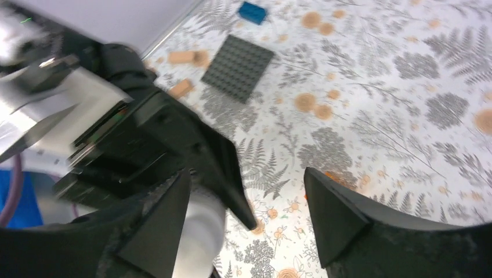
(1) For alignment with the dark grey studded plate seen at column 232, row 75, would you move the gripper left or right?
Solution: For the dark grey studded plate, it's left.
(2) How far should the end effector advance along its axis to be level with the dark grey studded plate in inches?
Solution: The dark grey studded plate is 15.1 inches ahead.
